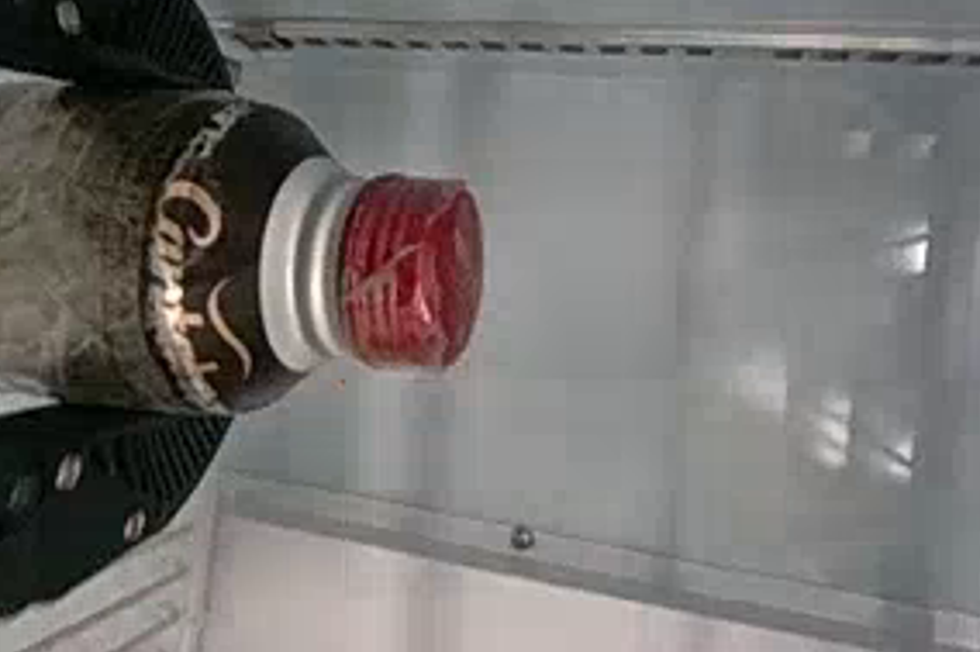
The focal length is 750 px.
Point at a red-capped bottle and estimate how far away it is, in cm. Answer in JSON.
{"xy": [125, 250], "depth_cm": 13.9}
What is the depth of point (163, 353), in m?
0.142
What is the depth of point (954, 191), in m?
0.250
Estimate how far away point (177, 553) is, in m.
0.283
